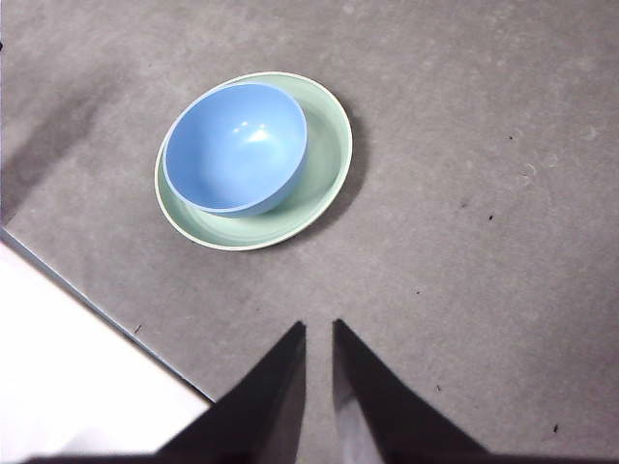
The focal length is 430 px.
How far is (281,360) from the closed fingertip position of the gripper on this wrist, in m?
0.027

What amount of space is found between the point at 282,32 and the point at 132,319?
0.359 metres

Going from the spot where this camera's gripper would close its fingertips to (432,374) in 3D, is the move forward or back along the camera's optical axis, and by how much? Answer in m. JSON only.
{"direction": "forward", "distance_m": 0.212}

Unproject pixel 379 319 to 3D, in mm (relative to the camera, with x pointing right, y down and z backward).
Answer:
(51, 73, -359)

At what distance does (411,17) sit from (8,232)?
500mm

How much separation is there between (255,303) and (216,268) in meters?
0.054

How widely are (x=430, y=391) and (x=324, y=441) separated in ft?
0.292

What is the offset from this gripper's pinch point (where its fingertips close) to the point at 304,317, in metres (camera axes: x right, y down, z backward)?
(-0.012, 0.045, -0.249)

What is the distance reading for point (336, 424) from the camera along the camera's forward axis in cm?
33.5

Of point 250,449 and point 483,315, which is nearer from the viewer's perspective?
point 250,449

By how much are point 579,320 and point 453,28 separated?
1.042 feet

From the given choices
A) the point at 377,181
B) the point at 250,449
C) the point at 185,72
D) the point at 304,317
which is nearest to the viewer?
the point at 250,449

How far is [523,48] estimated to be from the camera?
1.432 feet

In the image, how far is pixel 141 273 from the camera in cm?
42.4

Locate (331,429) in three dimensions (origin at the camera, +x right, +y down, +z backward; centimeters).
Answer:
(1.1, 15.2, -33.5)

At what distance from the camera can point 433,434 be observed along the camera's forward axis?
0.230 feet

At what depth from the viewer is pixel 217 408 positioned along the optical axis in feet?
0.257

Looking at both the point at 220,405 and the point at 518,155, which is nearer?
the point at 220,405

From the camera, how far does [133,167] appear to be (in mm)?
479

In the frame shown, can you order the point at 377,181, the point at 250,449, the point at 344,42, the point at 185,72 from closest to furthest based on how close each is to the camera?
the point at 250,449, the point at 377,181, the point at 344,42, the point at 185,72

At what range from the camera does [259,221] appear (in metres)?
0.408

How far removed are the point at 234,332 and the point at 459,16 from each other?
399 mm

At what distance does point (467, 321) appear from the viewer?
13.60 inches

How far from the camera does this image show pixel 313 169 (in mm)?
422

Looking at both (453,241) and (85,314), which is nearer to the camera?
(453,241)

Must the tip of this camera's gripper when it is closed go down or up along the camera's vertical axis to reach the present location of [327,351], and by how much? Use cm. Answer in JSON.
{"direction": "down", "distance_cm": 7.0}

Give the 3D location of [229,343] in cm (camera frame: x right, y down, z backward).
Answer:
(-7.6, 9.8, -37.8)
